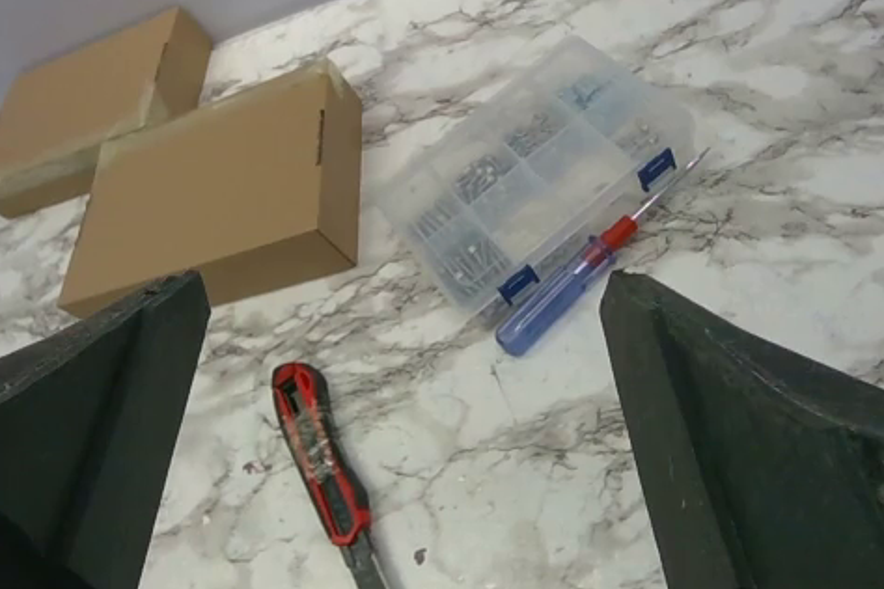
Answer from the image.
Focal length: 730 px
Keeping the box at pixel (237, 192) where it is, which way must the blue screwdriver at pixel (556, 295) be moved to reach it, right or left? Left
To get the box at pixel (237, 192) onto the blue screwdriver at pixel (556, 295), is the required image direction down or up? Down
